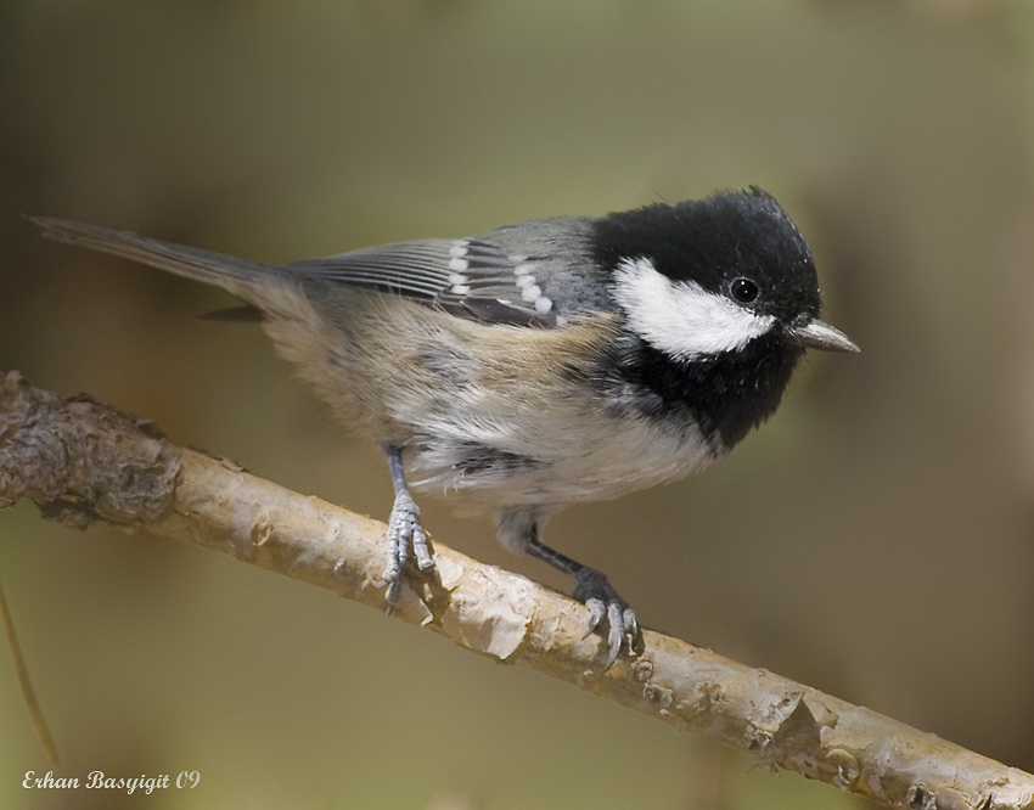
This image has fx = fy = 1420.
Estimate the distance between the camera and the bird at (535, 356).
(1) 17.7 centimetres (2) 10.0 centimetres (3) 31.2 centimetres (4) 5.7 centimetres
Answer: (1) 17.7 centimetres
Length of the bird at (535, 356)?
(1) 10.4 centimetres (2) 3.2 centimetres (3) 5.8 centimetres (4) 18.7 centimetres
Answer: (1) 10.4 centimetres
